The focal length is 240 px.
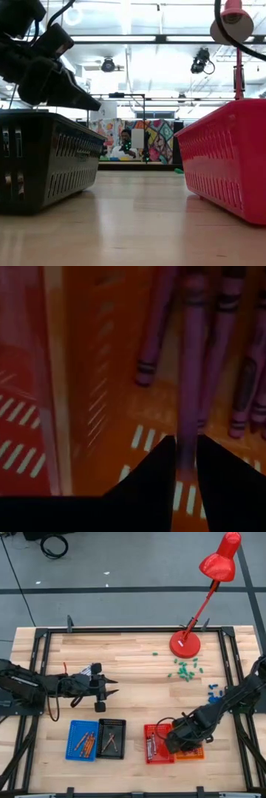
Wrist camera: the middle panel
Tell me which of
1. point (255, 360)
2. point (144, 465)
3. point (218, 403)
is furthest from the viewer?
point (218, 403)

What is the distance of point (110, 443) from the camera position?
0.425 feet

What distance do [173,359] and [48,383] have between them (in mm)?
62

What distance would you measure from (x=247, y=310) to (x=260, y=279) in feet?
0.036

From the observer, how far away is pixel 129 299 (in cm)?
9.1

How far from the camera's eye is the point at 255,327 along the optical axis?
0.088 meters

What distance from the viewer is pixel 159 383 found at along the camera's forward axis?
0.119m

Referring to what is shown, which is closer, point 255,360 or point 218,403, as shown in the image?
point 255,360

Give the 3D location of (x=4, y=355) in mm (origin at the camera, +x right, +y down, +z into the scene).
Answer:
(-68, -23, 139)

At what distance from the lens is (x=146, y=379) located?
11.4cm

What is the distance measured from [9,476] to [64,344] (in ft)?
0.331

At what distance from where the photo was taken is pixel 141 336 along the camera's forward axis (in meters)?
0.104

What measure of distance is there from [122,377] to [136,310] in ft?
0.104

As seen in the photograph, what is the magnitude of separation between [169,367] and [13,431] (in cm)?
9.4

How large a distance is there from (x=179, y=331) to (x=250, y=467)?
0.060 meters

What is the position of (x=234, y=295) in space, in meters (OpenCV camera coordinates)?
(0.036, -0.037, 0.082)

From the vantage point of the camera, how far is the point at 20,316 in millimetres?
120

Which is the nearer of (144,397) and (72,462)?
(72,462)

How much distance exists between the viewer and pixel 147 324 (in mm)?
99

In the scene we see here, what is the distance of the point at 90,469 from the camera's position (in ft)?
0.385

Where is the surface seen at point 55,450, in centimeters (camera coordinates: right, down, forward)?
(-2.5, 1.7, 8.3)

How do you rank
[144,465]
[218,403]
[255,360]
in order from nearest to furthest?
1. [144,465]
2. [255,360]
3. [218,403]
